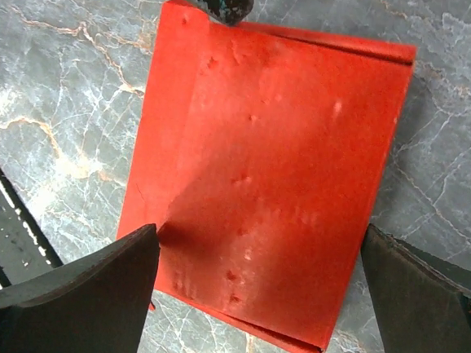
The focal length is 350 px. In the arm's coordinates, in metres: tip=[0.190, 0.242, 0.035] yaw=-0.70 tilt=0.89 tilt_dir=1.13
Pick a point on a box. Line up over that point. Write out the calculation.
Box: pixel (270, 174)
Spot straight below the gripper: (259, 230)
Gap right in the picture ≈ 0.006 m
Gap up in the picture ≈ 0.024 m
Picture right, in the arm's axes = (cos(yaw), sin(yaw)) = (cos(-0.70), sin(-0.70)) = (0.765, -0.644)
Picture up, in the arm's axes = (-sin(yaw), cos(yaw)) = (0.644, 0.765)
Move = gap right × picture right + gap up × picture up = 0.006 × (0.765, -0.644) + 0.024 × (0.644, 0.765) = (0.020, 0.014) m
Target = tip + move = (0.190, 0.242) + (0.020, 0.014) = (0.210, 0.256) m
Distance to move = √(0.020² + 0.014²) = 0.024 m
Lined up before the move (within 0.02 m)? 0.024 ≥ 0.02, so no
